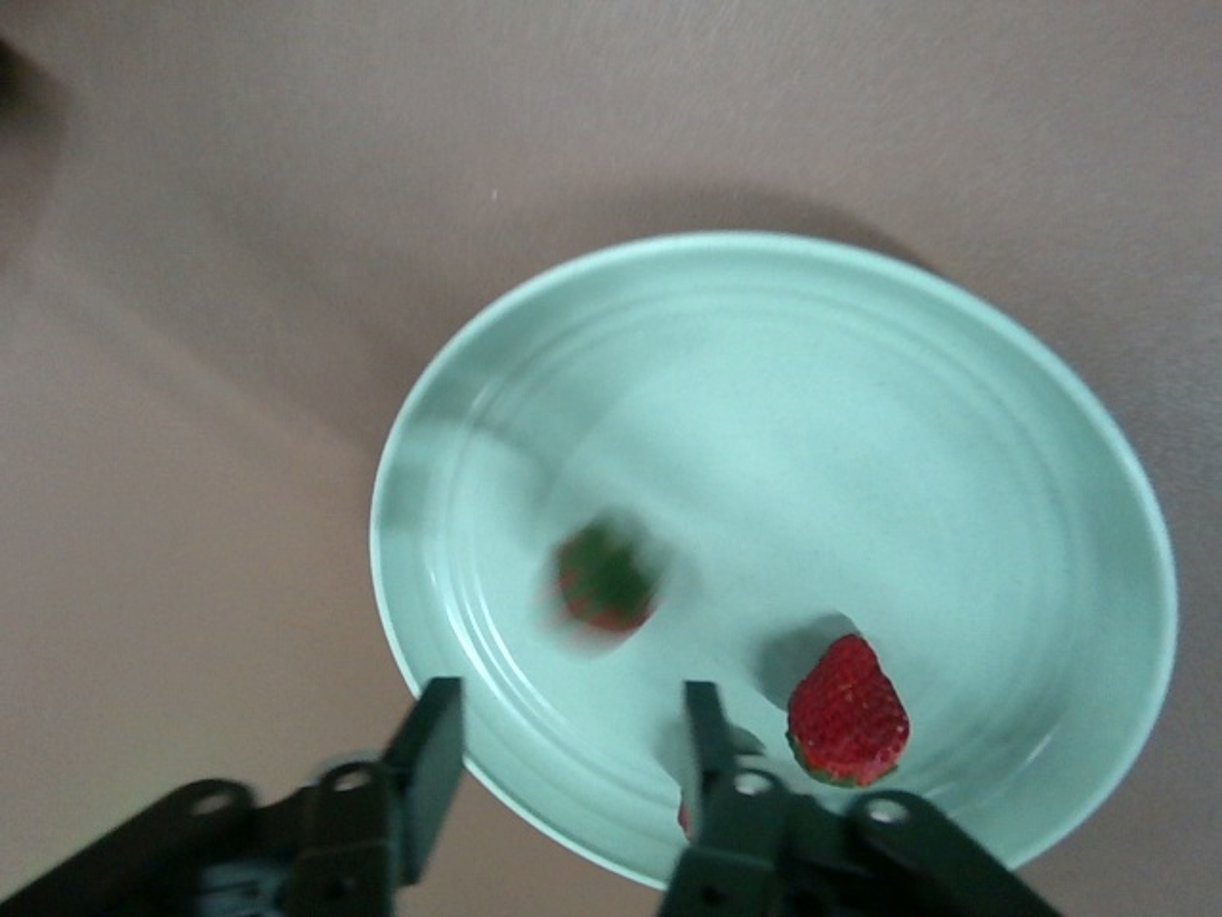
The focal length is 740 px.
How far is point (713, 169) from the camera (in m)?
0.172
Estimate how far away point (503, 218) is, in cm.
19.0
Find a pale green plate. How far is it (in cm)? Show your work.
Pixel: (842, 440)
Opposite edges: (374, 577), (1165, 531)
Apparent size = √((1165 - 374)² + (577 - 531)²) = 792 px
Physical size ≈ 19.3 cm
Distance = focal length · physical size / apparent size = 740 · 19.3 / 792 = 18.0 cm
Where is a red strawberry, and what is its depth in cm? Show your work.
Pixel: (846, 711)
Opposite edges: (792, 746), (895, 688)
Apparent size = √((895 - 792)² + (746 - 688)²) = 118 px
Physical size ≈ 3.1 cm
Distance = focal length · physical size / apparent size = 740 · 3.1 / 118 = 19.4 cm
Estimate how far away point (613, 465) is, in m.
0.204
